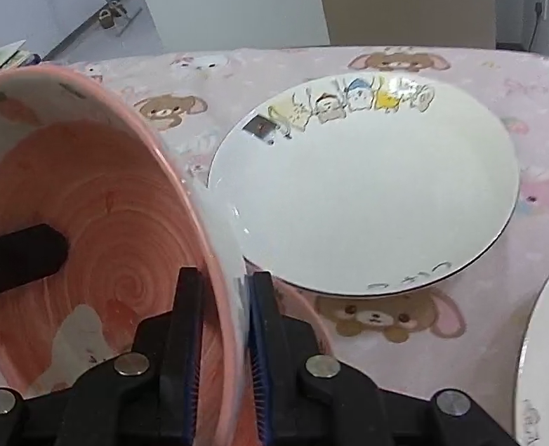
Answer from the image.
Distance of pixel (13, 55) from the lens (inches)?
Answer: 22 in from the camera.
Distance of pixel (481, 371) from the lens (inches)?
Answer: 8 in from the camera.
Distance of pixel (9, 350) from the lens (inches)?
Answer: 5 in from the camera.
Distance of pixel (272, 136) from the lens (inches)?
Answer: 13 in from the camera.
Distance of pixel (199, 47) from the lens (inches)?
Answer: 78 in from the camera.
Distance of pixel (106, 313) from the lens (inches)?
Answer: 6 in from the camera.
